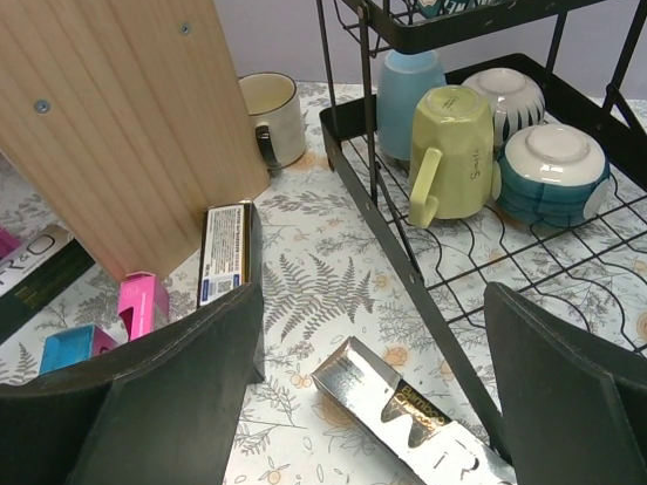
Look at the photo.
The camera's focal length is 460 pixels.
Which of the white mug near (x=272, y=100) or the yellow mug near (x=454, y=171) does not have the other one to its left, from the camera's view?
the white mug
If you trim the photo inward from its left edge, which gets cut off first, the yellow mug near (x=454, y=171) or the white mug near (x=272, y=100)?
the white mug
